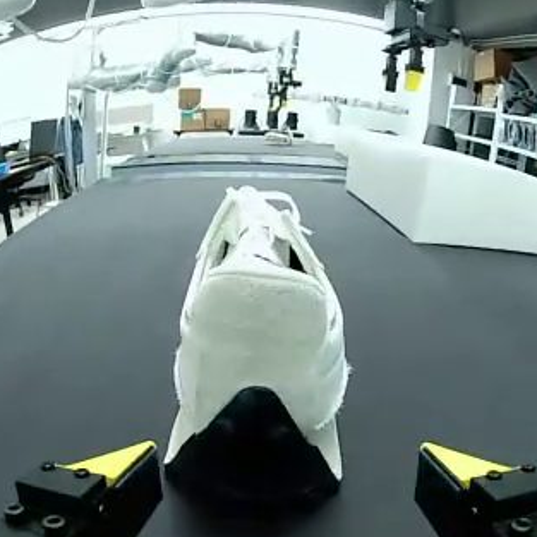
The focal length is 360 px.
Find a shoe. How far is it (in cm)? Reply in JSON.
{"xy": [259, 340], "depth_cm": 12.5}
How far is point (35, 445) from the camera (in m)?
0.169
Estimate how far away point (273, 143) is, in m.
1.907
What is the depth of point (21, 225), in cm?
300.7
